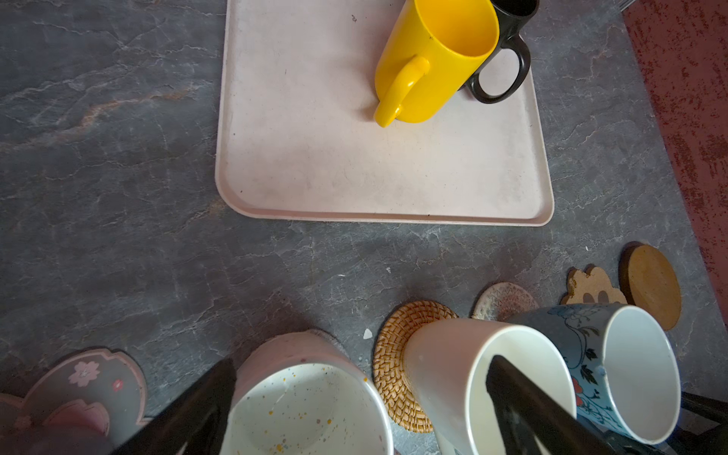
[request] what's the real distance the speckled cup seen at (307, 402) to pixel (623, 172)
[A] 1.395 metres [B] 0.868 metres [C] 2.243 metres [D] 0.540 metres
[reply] [D] 0.540 metres
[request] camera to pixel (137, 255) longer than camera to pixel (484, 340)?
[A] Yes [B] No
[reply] [A] Yes
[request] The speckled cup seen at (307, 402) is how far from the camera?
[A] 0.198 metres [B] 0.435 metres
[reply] [A] 0.198 metres
